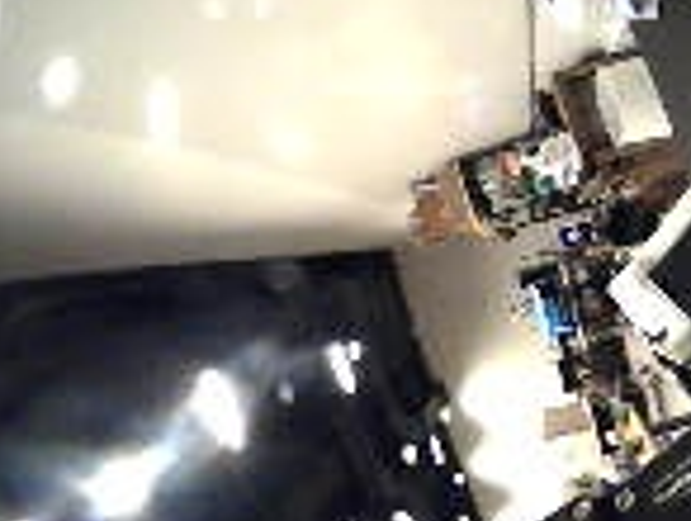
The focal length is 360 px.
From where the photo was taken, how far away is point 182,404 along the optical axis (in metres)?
3.15

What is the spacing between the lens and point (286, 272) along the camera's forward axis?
4.73m

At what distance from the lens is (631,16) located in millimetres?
402

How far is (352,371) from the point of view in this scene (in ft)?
16.10

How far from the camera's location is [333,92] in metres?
1.32

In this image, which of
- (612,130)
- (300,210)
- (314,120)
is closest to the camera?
(612,130)

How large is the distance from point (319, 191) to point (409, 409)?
419.8 centimetres

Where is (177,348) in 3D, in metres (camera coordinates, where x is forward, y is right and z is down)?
(3.346, -1.611, 0.775)

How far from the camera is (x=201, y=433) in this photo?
3.15m

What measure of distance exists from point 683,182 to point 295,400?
4.16 metres

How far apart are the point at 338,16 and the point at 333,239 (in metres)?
3.43

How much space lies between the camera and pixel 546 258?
487.5 cm

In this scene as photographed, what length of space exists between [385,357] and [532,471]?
317.0cm

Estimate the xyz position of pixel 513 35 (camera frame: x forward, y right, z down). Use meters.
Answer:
(1.027, 0.517, -0.800)

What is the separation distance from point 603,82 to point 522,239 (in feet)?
15.46

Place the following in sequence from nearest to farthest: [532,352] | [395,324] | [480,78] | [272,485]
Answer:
[480,78] < [272,485] < [532,352] < [395,324]

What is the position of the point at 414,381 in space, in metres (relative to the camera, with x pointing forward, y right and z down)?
(5.790, 1.068, 2.030)

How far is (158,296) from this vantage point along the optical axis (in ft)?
11.15

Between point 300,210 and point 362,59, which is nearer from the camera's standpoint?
point 362,59

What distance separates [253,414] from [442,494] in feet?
11.69

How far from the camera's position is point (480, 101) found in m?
1.53

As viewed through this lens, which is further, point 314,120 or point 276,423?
point 276,423

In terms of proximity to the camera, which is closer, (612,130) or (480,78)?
(612,130)
